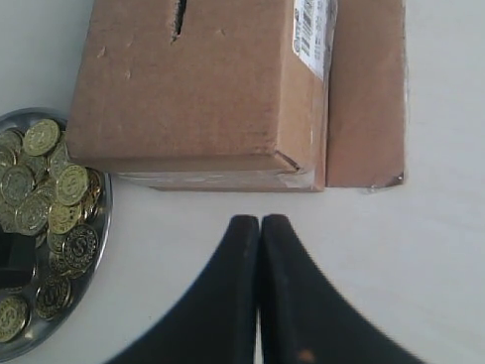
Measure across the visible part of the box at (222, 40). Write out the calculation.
Real span: about 15.3 cm
Opposite edges: (88, 32), (330, 48)
Apparent span = sqrt((330 - 88)^2 + (48 - 32)^2) = 243 px
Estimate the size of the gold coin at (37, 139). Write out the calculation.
Real span: about 3.5 cm
Opposite edges: (24, 149), (57, 126)
Apparent span = sqrt((57 - 24)^2 + (149 - 126)^2) = 40 px
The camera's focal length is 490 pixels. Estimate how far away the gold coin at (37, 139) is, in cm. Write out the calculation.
Depth = focal length * real span / apparent span = 490 * 3.5 / 40 = 42.9 cm
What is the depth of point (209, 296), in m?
0.080
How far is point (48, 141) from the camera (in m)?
0.413
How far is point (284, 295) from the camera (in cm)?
8.1
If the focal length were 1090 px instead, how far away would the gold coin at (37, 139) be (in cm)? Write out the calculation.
Depth = focal length * real span / apparent span = 1090 * 3.5 / 40 = 95.4 cm
